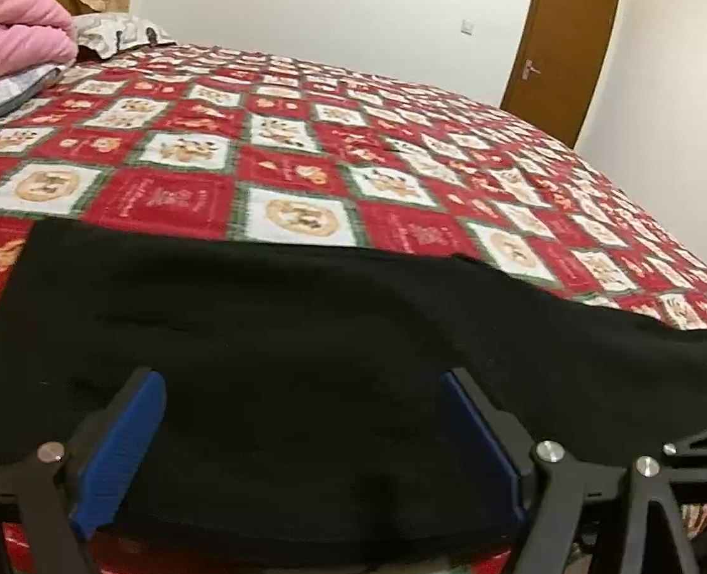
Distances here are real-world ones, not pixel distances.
**How much distance lies between the spot at [557, 14] and the spot at [388, 343], point to point?**
That's roughly 3.148 m.

**What distance separates the red checked quilt seen at [283, 166] from the camera?**
Roughly 0.341 m.

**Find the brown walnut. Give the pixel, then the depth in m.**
I'd need a view that shows the brown walnut, and this one doesn't.

**Distance of the spot at [47, 380] relative to the spot at [517, 422]?**
The distance is about 0.152 m.

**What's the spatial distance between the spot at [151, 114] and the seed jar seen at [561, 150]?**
I can't spot any seed jar.

**Find a brown door. Give the pixel, then the depth in m.**
[561, 39], 2.167 m

